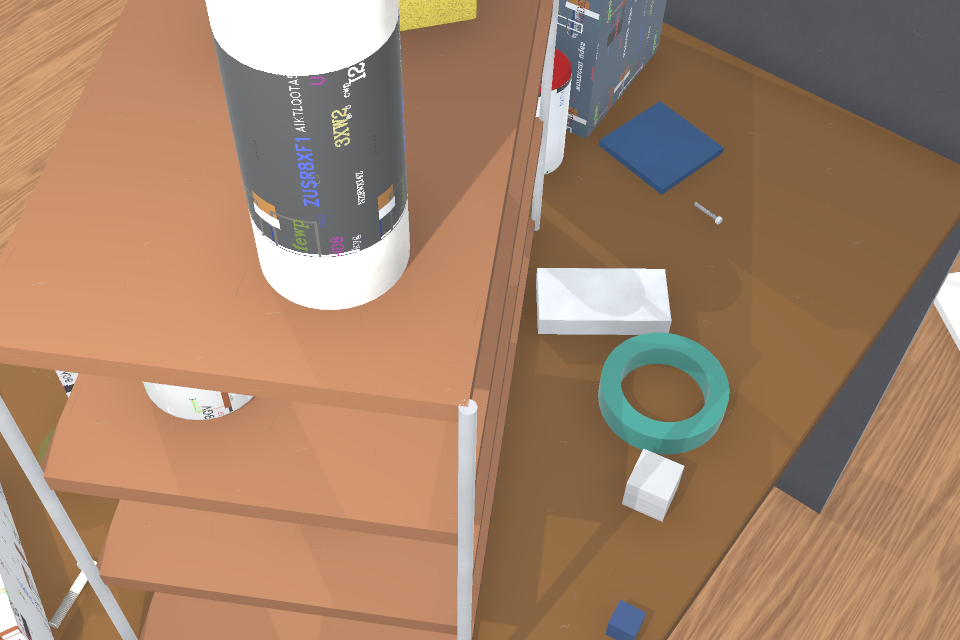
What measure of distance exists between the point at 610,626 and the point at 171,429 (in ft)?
1.253

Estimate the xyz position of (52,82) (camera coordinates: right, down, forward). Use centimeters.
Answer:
(-83.2, -46.2, 230.8)

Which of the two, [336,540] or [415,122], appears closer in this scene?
[415,122]

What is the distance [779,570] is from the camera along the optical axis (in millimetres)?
1722

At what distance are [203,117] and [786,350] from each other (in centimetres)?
61.1

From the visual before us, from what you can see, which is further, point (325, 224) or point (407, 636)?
point (407, 636)

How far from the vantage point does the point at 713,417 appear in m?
0.997

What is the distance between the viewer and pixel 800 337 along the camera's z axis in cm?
107.8

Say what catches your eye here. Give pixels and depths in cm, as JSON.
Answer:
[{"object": "cube", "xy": [652, 484], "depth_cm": 94.5}, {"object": "block", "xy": [625, 622], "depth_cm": 89.0}]

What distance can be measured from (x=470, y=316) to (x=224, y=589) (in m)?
0.306

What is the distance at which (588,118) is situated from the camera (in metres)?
1.200

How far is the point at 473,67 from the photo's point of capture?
0.685 meters

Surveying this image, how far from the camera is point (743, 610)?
1.684 meters

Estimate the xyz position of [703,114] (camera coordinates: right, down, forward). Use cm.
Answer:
(23.5, -21.6, 125.0)

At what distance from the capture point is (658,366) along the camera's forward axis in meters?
1.056

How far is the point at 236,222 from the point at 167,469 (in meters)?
0.157

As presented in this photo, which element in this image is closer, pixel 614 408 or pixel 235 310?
pixel 235 310

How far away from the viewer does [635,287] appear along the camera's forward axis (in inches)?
42.52
